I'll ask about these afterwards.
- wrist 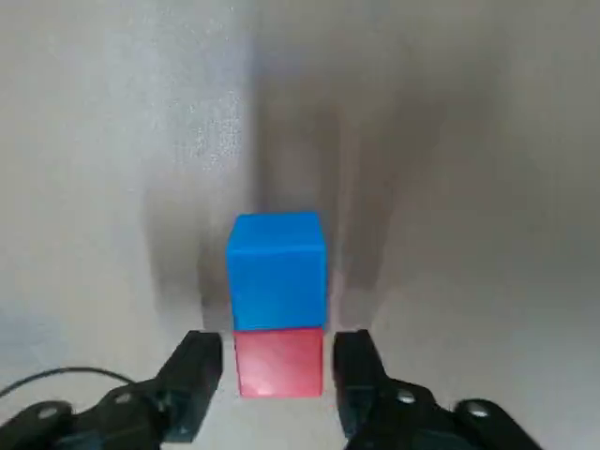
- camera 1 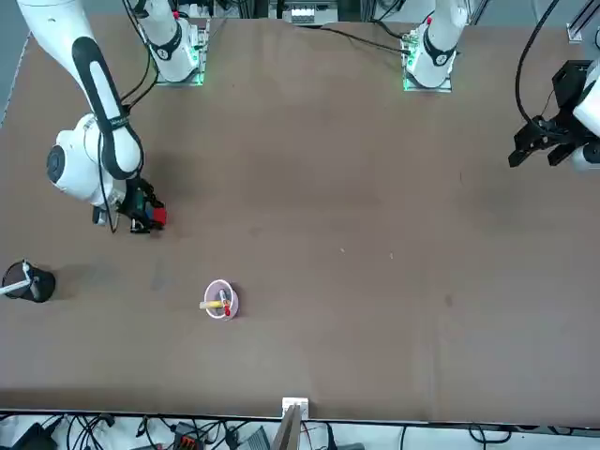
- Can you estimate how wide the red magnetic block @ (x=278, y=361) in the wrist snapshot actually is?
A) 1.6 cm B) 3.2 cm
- B)
